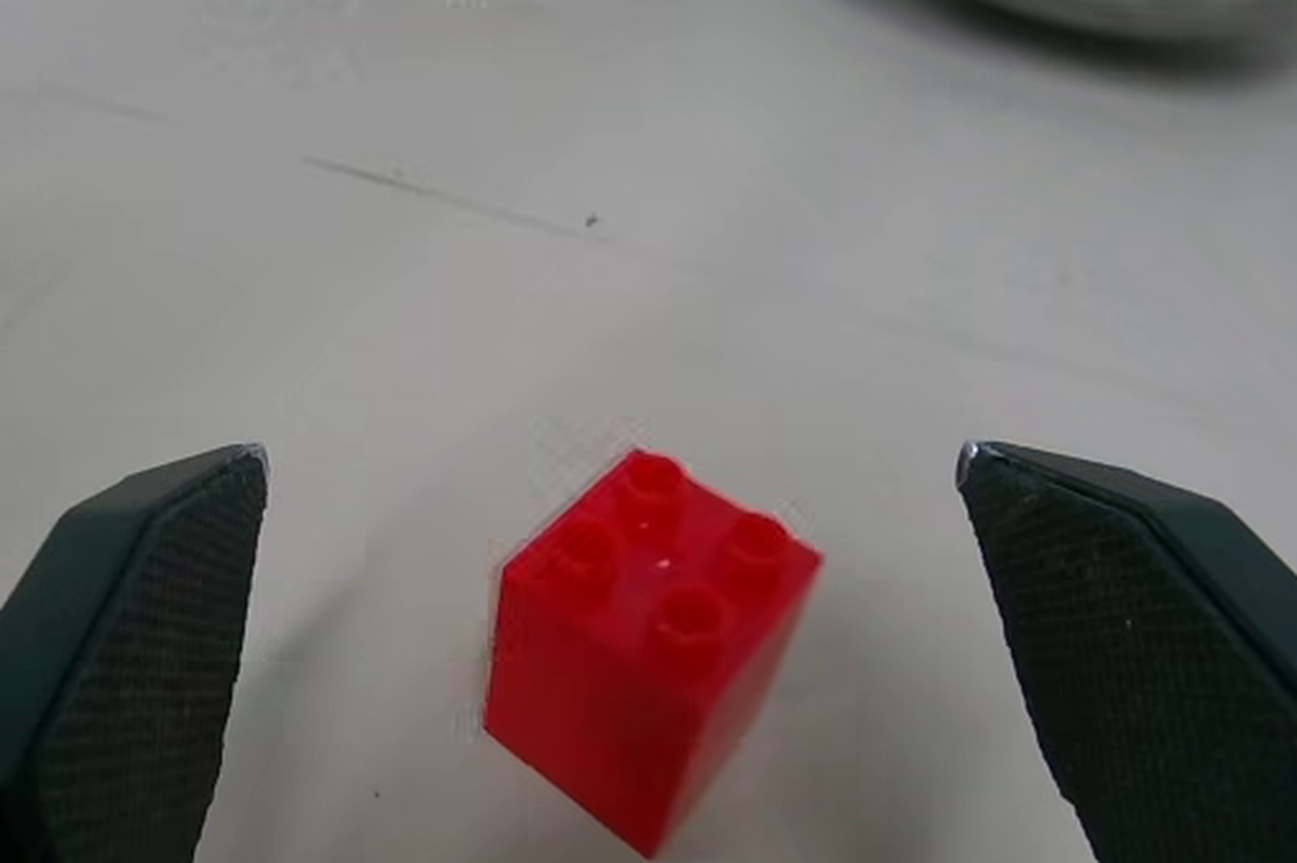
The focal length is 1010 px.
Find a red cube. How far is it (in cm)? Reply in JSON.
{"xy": [652, 637], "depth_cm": 11.6}
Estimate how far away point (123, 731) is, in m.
0.067
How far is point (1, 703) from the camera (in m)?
0.060
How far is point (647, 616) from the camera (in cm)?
12.1
